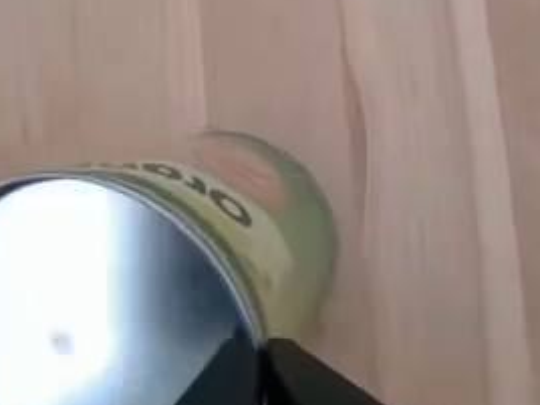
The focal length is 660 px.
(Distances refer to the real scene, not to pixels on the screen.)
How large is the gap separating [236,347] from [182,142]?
0.134 metres

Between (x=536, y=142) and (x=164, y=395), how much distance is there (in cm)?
15.2

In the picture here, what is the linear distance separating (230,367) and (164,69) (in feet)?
0.524

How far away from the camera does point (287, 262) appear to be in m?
0.140

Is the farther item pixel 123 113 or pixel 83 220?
pixel 123 113

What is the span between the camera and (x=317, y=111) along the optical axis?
22.2 cm

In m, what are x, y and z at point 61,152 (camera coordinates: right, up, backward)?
(-0.075, 0.018, -0.229)

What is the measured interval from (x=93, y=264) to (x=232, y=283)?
26 mm

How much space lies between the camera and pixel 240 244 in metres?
0.116

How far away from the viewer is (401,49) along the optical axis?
8.81 inches

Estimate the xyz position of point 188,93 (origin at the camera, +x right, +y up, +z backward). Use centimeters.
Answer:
(-2.9, 3.7, -22.8)

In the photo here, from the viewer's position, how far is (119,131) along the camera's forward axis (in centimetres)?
22.8

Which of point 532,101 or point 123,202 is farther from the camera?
point 532,101

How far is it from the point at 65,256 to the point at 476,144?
146mm

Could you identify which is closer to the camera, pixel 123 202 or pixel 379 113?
pixel 123 202

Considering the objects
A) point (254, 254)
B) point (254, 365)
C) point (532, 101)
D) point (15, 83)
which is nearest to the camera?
point (254, 365)

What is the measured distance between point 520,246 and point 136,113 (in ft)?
0.437

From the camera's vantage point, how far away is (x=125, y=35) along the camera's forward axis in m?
0.235

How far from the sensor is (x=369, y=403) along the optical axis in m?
0.080

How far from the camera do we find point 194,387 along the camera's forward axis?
8.2cm

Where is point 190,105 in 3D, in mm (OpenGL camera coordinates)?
(-28, 33, -227)

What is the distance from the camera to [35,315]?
0.373 ft

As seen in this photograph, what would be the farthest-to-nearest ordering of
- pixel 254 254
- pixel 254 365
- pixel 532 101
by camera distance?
pixel 532 101
pixel 254 254
pixel 254 365
